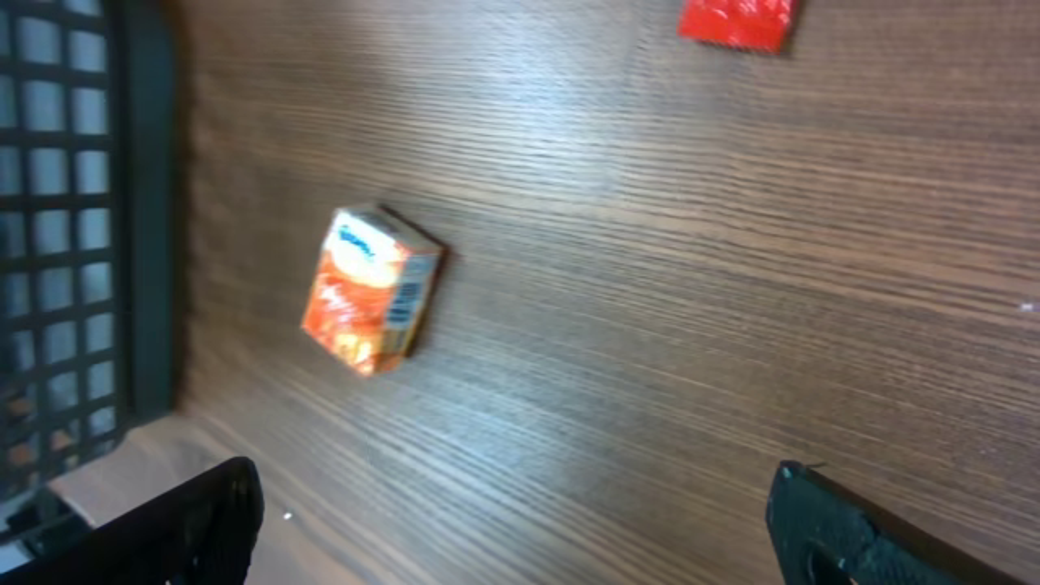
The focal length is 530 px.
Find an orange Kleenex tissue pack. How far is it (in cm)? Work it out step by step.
Pixel: (377, 265)
Endpoints: (342, 359), (396, 216)
Size in pixels = √((396 - 342)² + (359 - 216)²) = 153 px
Real size ≈ 7.5 cm
Distance = focal length × real size / size in pixels = 530 × 7.5 / 153 = 26.0 cm
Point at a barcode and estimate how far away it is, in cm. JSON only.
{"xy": [402, 307], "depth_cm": 25.3}
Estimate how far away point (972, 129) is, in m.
0.15
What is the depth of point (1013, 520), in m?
0.16
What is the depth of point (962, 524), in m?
0.17
